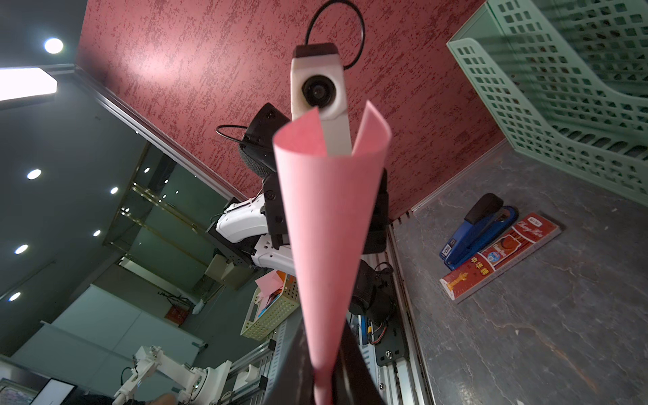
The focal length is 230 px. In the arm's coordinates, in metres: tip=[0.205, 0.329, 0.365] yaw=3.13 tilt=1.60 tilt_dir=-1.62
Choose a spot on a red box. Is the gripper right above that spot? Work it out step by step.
Red box: at (534, 231)
Spot straight below the gripper: below the image
Error right in the image: about 0.162 m
Error up in the image: about 0.253 m
Image right, in the arm's axes = (cos(yaw), sin(yaw)) = (cos(3.13), sin(3.13)) = (-1.000, 0.012)
Image up, in the arm's axes = (-sin(yaw), cos(yaw)) = (-0.012, -1.000)
Move = error right * image right + error up * image up = 0.162 * (-1.000, 0.012) + 0.253 * (-0.012, -1.000) = (-0.165, -0.251) m
Goal = tip + move = (0.205, 0.329) + (-0.165, -0.251) = (0.040, 0.078) m
Distance to move = sqrt((-0.165)^2 + (-0.251)^2) = 0.300 m
Lined up (within 0.02 m)? 0.300 >= 0.02, so no
